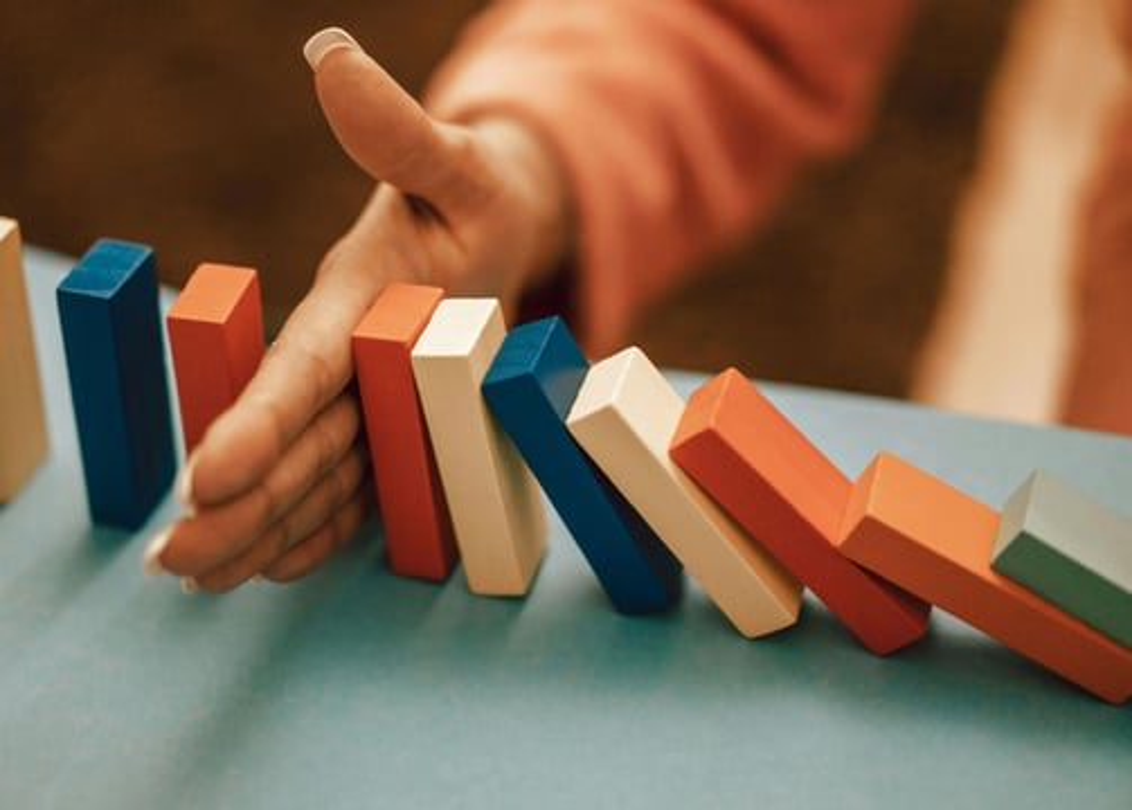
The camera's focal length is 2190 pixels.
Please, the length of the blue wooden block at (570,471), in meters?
0.078 metres.
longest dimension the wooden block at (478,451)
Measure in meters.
0.076 metres.
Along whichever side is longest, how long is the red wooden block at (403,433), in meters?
0.074 metres.
